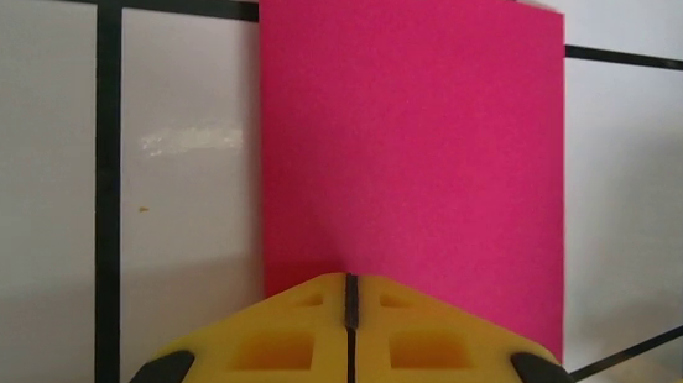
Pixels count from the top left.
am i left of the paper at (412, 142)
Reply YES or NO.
YES

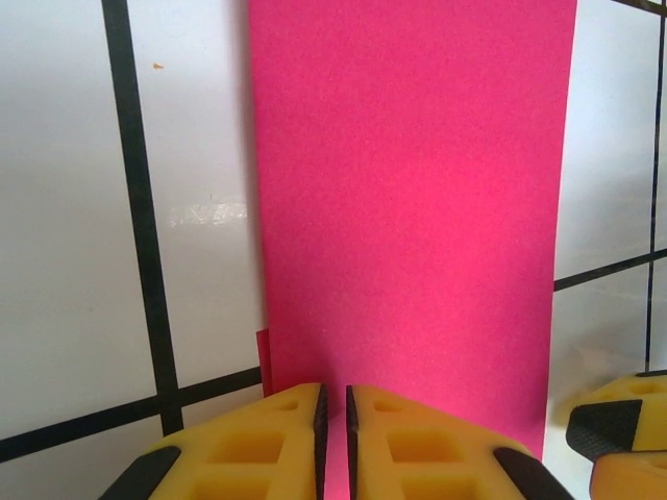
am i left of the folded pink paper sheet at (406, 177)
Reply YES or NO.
YES

